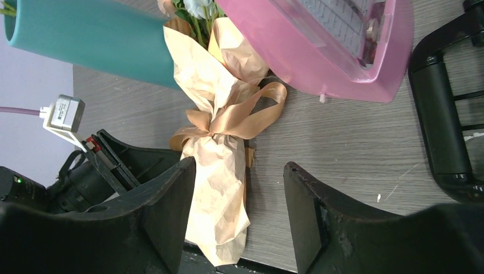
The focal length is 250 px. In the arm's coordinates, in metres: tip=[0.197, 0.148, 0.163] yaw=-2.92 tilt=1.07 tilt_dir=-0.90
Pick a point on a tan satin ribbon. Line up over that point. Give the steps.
Tan satin ribbon: pixel (239, 124)
Going straight down, the gripper lands at: (326, 157)
Offset right in the picture ~ -0.070 m
Offset up in the picture ~ 0.035 m
Picture right, in the arm's axes = (cos(yaw), sin(yaw)) = (cos(-2.92), sin(-2.92)) = (-0.976, -0.220)
Picture up, in the arm's axes = (-sin(yaw), cos(yaw)) = (0.220, -0.976)
Move = offset right * picture right + offset up * picture up = -0.070 * (-0.976, -0.220) + 0.035 * (0.220, -0.976) = (0.076, -0.019) m
Target = tip + move = (0.197, 0.148) + (0.076, -0.019) = (0.273, 0.129) m
Length of the move = sqrt(0.076**2 + (-0.019)**2) = 0.078 m
Lined up to begin with (within 0.02 m)? 0.078 >= 0.02, so no
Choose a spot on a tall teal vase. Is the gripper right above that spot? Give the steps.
Tall teal vase: pixel (101, 35)
Going straight down, the gripper lands at: (326, 157)
Offset right in the picture ~ -0.189 m
Offset up in the picture ~ 0.131 m
Picture right, in the arm's axes = (cos(yaw), sin(yaw)) = (cos(-2.92), sin(-2.92)) = (-0.976, -0.220)
Picture up, in the arm's axes = (-sin(yaw), cos(yaw)) = (0.220, -0.976)
Move = offset right * picture right + offset up * picture up = -0.189 * (-0.976, -0.220) + 0.131 * (0.220, -0.976) = (0.213, -0.086) m
Target = tip + move = (0.197, 0.148) + (0.213, -0.086) = (0.410, 0.062) m
Length of the move = sqrt(0.213**2 + (-0.086)**2) = 0.230 m
Lined up (within 0.02 m)? 0.230 >= 0.02, so no
